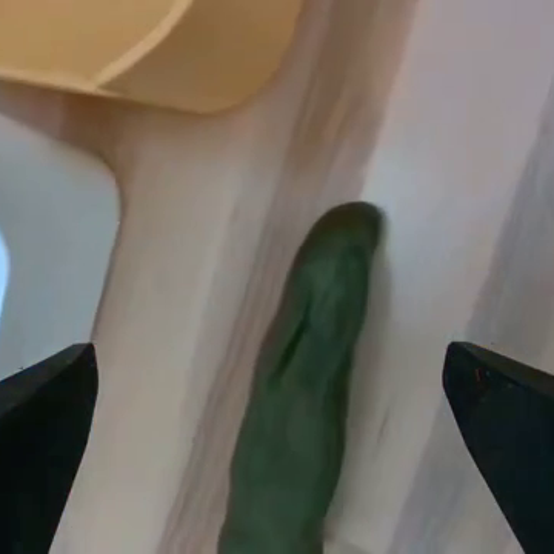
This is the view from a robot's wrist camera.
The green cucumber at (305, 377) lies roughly 3.8 cm from the fingertips.
